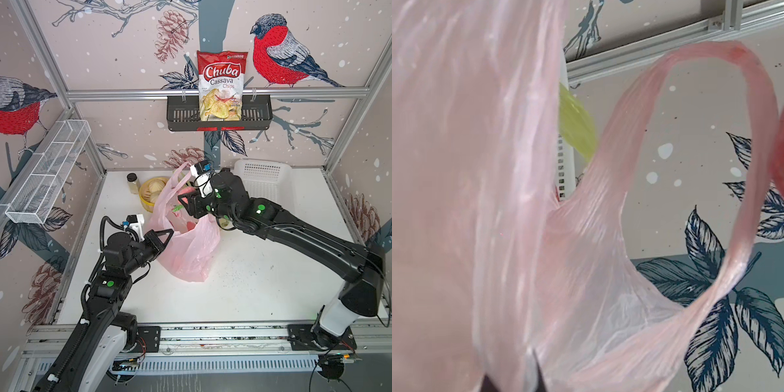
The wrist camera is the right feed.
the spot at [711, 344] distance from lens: 83.2 centimetres.
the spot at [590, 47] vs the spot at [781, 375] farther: The spot at [590, 47].
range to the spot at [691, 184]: 88.4 centimetres.
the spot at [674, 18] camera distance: 91.9 centimetres.
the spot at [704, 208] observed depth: 87.1 centimetres.
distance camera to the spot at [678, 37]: 91.9 centimetres.
